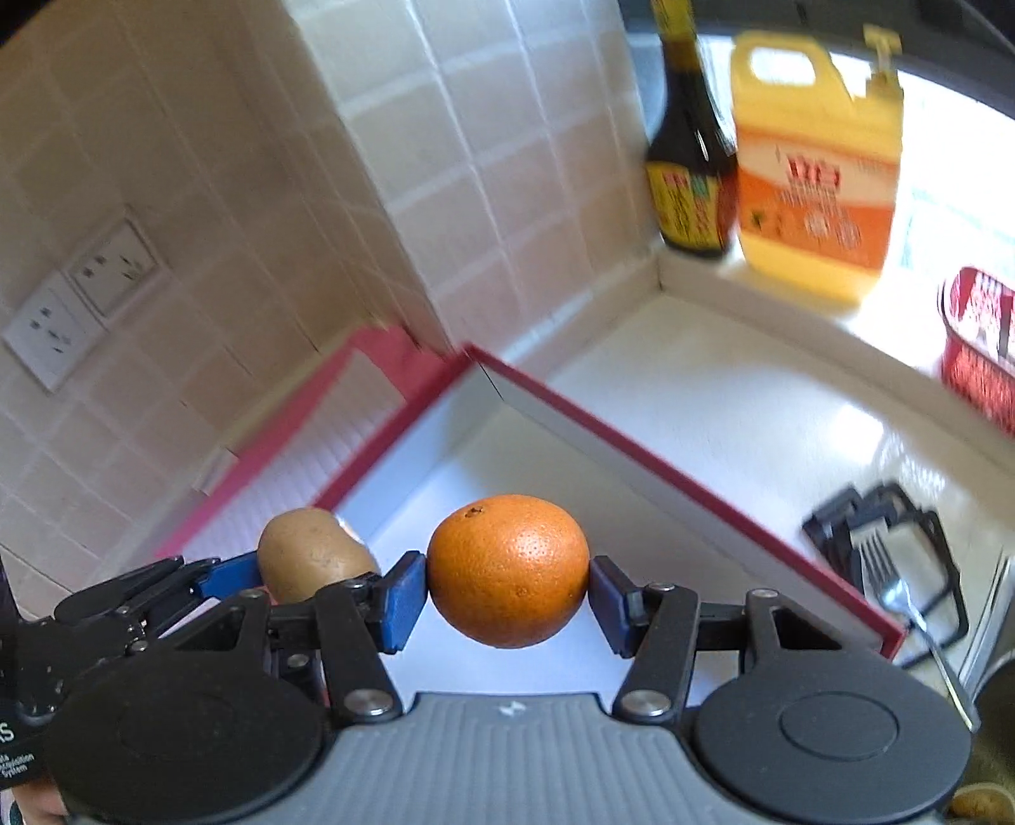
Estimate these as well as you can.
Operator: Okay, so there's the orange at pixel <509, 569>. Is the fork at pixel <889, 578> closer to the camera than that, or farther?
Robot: Farther
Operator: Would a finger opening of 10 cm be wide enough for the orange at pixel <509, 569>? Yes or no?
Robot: Yes
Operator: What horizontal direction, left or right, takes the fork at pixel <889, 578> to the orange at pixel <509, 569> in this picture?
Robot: Left
